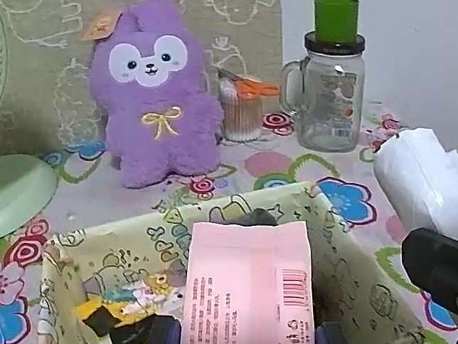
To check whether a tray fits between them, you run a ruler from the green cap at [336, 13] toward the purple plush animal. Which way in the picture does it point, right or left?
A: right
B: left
B
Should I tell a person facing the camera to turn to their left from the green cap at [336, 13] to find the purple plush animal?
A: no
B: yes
A
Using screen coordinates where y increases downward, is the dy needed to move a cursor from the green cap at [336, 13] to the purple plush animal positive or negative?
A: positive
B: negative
A
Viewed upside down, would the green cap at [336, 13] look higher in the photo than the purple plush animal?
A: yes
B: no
B
